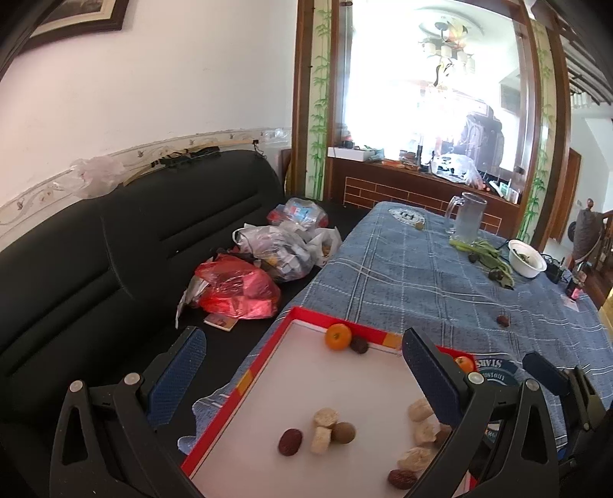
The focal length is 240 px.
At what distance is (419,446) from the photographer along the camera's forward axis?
0.510 feet

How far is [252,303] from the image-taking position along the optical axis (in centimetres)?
71.0

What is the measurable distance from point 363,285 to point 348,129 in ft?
4.389

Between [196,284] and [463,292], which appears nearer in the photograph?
[463,292]

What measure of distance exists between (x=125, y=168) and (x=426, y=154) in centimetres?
151.0

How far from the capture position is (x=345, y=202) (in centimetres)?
140.1

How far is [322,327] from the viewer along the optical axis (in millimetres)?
295

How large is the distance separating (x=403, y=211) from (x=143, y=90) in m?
1.150

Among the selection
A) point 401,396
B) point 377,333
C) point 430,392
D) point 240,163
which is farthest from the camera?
point 240,163

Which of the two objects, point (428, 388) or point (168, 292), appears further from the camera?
point (168, 292)

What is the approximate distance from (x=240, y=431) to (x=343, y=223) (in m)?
1.092

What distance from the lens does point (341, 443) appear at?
159mm

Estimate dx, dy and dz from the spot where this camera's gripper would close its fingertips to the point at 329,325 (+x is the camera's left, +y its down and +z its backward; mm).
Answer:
(-32, 49, -160)

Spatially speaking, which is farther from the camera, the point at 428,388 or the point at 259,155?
the point at 259,155

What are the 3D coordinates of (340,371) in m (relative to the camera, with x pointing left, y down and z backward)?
(-0.041, 0.127, -0.243)

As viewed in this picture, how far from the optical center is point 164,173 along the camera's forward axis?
78.9cm

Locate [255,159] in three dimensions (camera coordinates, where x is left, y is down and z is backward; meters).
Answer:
(0.257, -0.529, -1.165)

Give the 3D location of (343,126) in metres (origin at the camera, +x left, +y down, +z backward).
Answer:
(-0.258, -0.856, -1.345)

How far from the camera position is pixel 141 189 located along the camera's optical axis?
67.5 cm

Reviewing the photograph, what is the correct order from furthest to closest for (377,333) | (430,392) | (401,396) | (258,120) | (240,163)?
(258,120), (240,163), (377,333), (401,396), (430,392)

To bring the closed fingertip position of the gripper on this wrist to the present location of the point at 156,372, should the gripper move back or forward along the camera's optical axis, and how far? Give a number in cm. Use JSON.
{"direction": "back", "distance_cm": 6.6}

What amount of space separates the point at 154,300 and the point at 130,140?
66.6 centimetres

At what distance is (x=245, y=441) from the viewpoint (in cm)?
16.1

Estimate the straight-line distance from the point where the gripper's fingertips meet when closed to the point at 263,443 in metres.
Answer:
0.138

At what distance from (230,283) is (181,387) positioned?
651mm

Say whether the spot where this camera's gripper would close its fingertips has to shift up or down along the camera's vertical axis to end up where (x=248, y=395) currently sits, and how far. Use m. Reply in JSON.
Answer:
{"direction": "down", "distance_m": 0.101}

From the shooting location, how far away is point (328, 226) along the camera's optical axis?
1.131 meters
